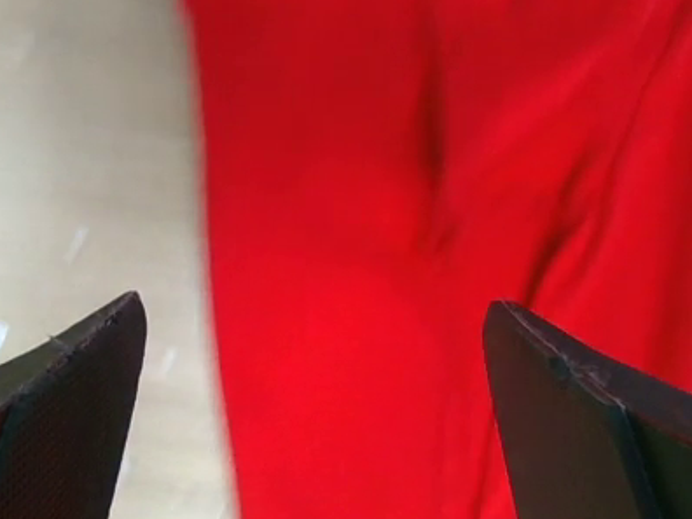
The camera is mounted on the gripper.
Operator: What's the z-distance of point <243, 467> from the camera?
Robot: ~29.0 cm.
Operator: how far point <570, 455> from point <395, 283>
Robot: ~16.6 cm.
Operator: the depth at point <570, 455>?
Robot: ~10.1 cm.
